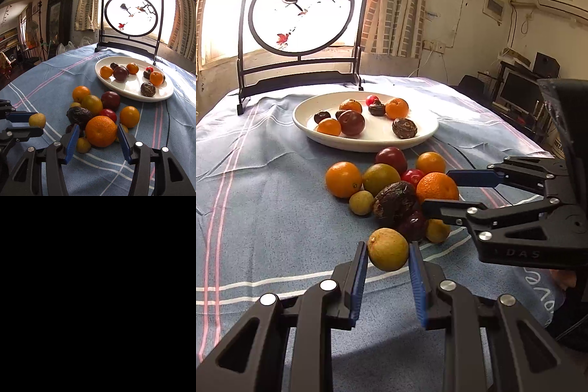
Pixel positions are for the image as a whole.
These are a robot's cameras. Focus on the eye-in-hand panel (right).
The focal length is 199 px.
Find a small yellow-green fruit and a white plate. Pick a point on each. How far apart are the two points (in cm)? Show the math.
Small yellow-green fruit: at (388, 253), depth ≈ 10.7 cm
White plate: at (364, 145), depth ≈ 24.2 cm
Gap in the image plane ≈ 10.2 cm
Depth gap = 24.2 - 10.7 = 13.5 cm
Distance = √(gap in the image plane² + depth gap²) = √(10.2² + 13.5²) = 16.9 cm
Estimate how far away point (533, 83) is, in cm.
103.4
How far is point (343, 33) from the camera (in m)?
0.421
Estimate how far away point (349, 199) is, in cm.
20.5
